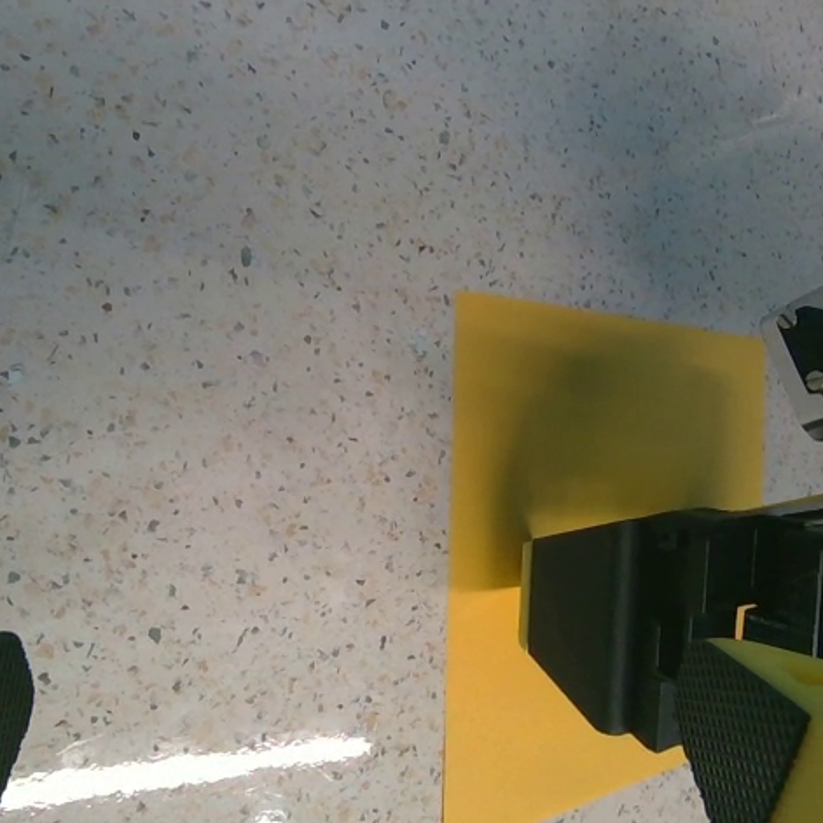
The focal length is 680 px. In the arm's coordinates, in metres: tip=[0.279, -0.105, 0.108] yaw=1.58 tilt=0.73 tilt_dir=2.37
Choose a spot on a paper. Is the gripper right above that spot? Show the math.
Paper: pixel (596, 418)
Spot straight below the gripper: (152, 555)
Gap right in the image ~ 0.171 m
Gap up in the image ~ 0.038 m
Image right, in the arm's axes = (cos(yaw), sin(yaw)) = (cos(1.58), sin(1.58)) = (-0.009, 1.000)
Image up, in the arm's axes = (-sin(yaw), cos(yaw)) = (-1.000, -0.009)
Move = gap right * image right + gap up * image up = 0.171 * (-0.009, 1.000) + 0.038 * (-1.000, -0.009) = (-0.040, 0.171) m
New position = tip + move = (0.279, -0.105) + (-0.040, 0.171) = (0.239, 0.066) m
Length of the move = sqrt((-0.040)**2 + 0.171**2) = 0.176 m
Lined up (within 0.02 m)? 0.176 >= 0.02, so no
